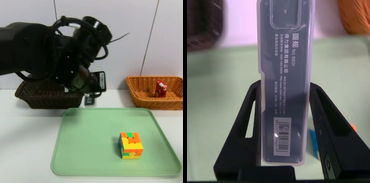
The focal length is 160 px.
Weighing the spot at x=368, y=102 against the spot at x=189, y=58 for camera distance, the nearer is the spot at x=189, y=58.
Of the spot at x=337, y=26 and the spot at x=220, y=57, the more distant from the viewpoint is the spot at x=337, y=26.
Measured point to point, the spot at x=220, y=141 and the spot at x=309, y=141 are 6.2 inches apart.
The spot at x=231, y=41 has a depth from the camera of 11.6 inches.
